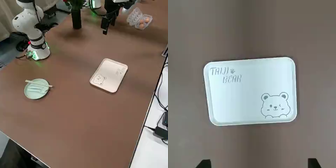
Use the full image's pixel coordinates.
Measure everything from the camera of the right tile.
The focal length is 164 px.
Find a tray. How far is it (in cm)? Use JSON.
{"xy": [249, 91], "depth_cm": 56.4}
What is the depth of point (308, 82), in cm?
55.6
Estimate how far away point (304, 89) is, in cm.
56.0
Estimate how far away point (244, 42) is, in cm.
53.9
